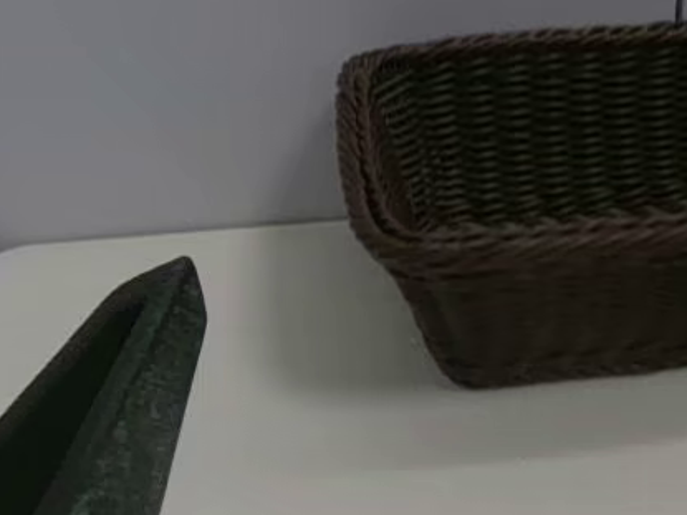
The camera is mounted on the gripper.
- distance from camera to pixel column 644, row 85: 56 centimetres
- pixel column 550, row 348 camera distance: 46 centimetres
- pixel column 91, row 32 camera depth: 58 centimetres
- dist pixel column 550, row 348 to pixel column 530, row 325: 2 centimetres
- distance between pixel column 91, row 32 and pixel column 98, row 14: 1 centimetre
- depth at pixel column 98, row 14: 57 centimetres
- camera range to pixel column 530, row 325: 45 centimetres
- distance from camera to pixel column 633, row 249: 40 centimetres
